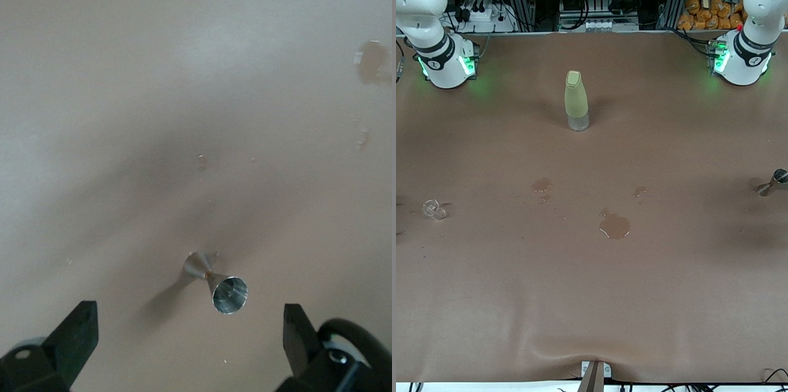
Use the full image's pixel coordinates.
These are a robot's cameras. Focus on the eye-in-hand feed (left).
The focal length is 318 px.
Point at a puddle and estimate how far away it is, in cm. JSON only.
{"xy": [372, 63], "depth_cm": 58.3}
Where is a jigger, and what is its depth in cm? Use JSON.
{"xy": [218, 284], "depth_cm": 37.6}
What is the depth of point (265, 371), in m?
0.572
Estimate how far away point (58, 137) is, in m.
0.391
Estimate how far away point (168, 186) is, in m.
0.456
